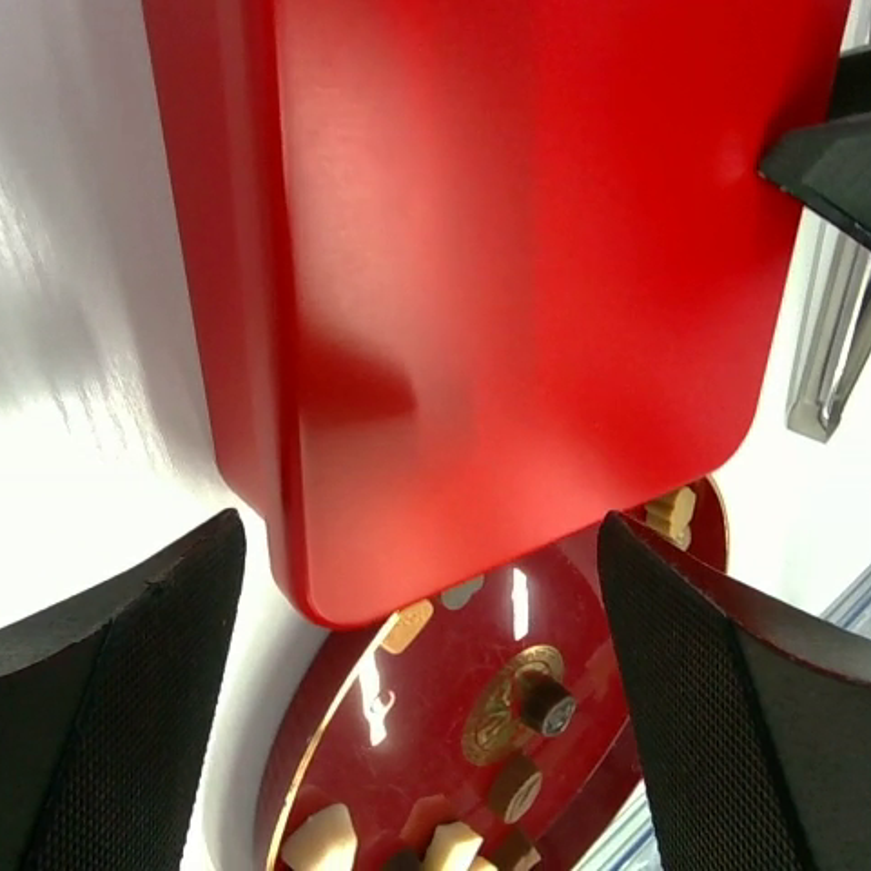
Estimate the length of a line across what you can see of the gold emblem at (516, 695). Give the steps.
True span ≈ 6.9 cm
Opposite edges: (477, 764), (545, 646)
Span in pixels = √((545 − 477)² + (764 − 646)²) = 136 px
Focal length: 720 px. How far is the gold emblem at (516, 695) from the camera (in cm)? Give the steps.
Depth = focal length × true span ÷ span in pixels = 720 × 6.9 ÷ 136 = 36.5 cm
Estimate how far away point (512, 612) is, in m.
0.330
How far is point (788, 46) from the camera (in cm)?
18.7
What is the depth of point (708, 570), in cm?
10.9
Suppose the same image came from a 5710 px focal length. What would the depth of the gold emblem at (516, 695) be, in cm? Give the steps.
Depth = focal length × true span ÷ span in pixels = 5710 × 6.9 ÷ 136 = 289.7 cm
